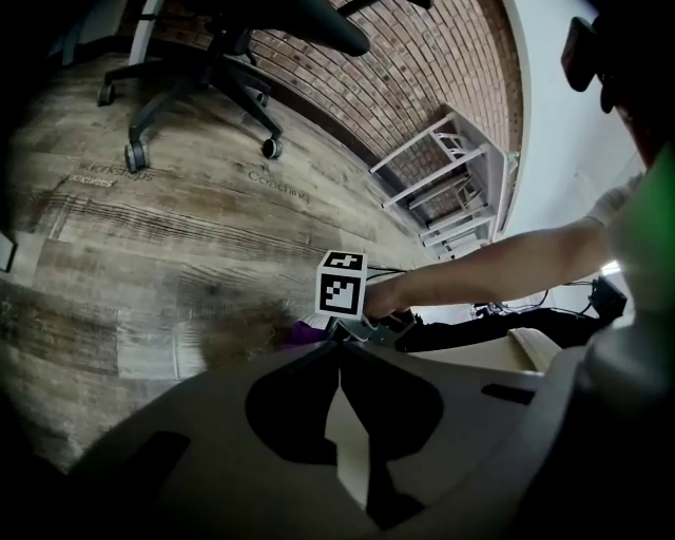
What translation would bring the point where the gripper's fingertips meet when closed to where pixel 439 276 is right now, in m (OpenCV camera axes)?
(0.132, -0.035, 0.087)

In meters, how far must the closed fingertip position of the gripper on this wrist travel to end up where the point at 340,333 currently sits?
0.135

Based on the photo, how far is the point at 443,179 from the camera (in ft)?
4.209

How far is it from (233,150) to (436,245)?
2.394 metres

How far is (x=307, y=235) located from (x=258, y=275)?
19.0 cm

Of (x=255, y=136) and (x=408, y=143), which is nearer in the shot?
(x=255, y=136)

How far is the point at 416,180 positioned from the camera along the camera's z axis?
133.5 centimetres

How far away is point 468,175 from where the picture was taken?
3.597 ft

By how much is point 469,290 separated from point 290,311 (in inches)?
13.09

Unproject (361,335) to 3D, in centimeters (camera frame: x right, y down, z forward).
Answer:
(3.4, 10.3, 21.3)

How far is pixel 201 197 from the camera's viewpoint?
271 mm

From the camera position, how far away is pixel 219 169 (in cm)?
31.6

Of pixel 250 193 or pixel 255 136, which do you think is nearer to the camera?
pixel 250 193

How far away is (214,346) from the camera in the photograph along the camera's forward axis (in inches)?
8.39

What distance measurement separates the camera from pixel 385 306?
219 millimetres

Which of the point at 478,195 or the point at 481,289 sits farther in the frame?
the point at 478,195

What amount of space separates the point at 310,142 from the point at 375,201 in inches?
20.04

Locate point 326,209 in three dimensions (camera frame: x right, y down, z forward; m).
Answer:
(-0.039, -0.197, 0.561)

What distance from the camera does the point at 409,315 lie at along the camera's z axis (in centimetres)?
23.3

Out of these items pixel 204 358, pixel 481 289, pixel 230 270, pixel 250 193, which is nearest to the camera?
pixel 481 289

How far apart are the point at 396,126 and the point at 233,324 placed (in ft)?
4.382

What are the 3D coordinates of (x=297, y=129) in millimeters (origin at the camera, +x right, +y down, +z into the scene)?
(-193, -665, 641)

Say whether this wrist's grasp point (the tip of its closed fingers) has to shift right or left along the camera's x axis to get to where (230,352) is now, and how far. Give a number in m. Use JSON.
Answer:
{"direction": "left", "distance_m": 0.193}

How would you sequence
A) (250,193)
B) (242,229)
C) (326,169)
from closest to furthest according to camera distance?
(242,229), (250,193), (326,169)

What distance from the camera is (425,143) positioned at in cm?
96.7

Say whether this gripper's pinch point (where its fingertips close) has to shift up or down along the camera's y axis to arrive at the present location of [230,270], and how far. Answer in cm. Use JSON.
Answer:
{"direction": "up", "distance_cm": 4.0}

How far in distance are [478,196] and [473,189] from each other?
10.1cm
